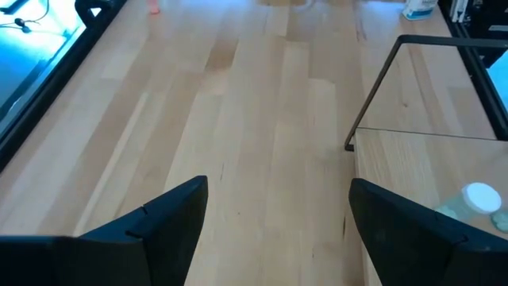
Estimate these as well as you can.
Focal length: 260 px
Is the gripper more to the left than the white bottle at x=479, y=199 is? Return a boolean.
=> true
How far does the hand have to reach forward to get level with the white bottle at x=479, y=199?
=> The white bottle at x=479, y=199: 95 millimetres.
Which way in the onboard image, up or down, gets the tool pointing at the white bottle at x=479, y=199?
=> Should be down.
